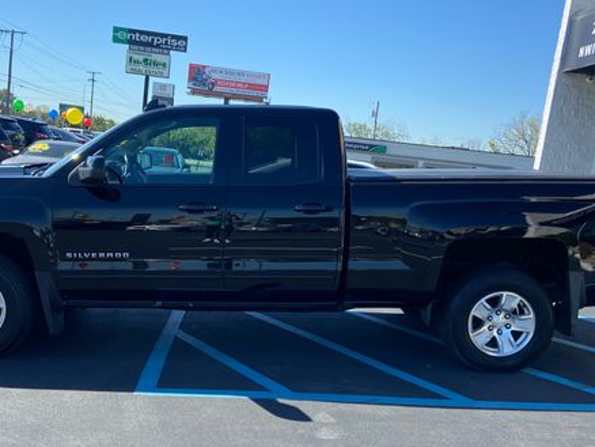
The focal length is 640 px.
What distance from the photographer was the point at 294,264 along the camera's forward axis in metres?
4.92

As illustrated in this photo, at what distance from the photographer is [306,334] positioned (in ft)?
19.9

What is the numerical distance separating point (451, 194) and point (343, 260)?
97 centimetres

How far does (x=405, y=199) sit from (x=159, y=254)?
1920 millimetres

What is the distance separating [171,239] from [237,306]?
29.3 inches

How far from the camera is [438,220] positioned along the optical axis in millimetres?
4990

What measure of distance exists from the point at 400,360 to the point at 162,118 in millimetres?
2819

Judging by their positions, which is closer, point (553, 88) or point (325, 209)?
point (325, 209)

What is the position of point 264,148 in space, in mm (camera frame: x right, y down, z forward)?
(-260, -575, 4971)

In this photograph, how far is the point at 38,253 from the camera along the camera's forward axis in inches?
183

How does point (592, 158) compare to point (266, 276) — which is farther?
point (592, 158)

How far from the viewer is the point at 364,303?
5167 mm

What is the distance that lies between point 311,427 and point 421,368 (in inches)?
63.9

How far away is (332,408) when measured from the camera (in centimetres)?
433

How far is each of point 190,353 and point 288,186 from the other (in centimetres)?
163

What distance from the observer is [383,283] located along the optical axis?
5.10 m

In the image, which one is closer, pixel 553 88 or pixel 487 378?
pixel 487 378

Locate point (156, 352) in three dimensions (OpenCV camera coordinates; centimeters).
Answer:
(-118, 108, 524)

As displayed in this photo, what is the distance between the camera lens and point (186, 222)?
4.75 m

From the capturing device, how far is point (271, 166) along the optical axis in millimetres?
4960

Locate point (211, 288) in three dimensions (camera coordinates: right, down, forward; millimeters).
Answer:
(-669, 505, 4909)
